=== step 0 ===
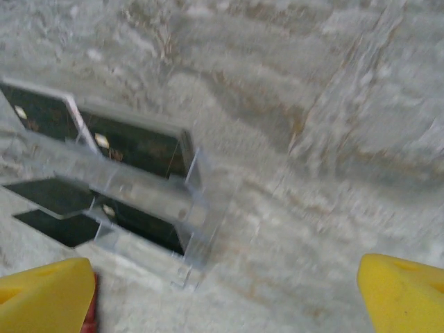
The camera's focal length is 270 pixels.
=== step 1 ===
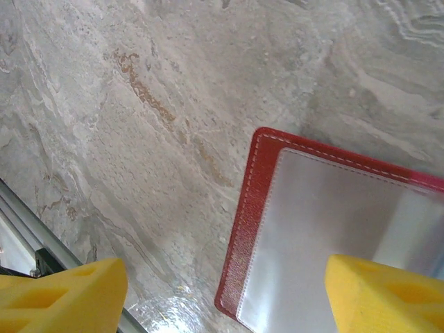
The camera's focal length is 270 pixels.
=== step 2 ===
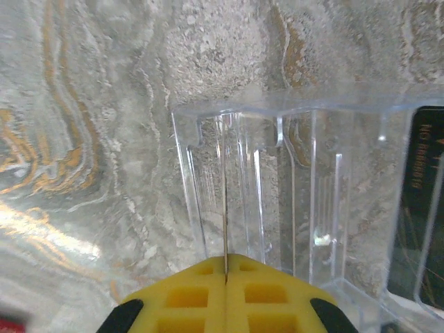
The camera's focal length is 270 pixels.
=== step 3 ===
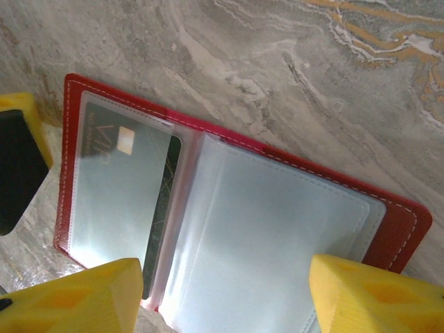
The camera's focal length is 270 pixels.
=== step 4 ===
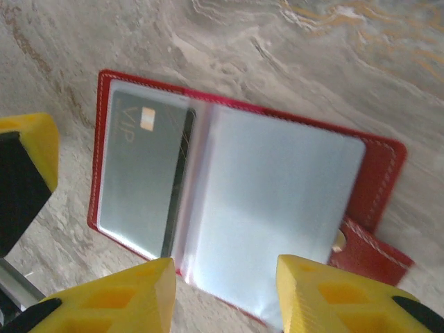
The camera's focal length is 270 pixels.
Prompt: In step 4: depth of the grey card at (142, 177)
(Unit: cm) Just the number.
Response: 15.0

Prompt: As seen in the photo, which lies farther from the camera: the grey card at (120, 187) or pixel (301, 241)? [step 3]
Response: grey card at (120, 187)

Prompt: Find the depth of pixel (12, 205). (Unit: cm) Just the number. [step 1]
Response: 40.4

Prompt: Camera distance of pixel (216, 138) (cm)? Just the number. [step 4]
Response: 13.6

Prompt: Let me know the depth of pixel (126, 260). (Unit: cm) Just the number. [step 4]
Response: 18.2

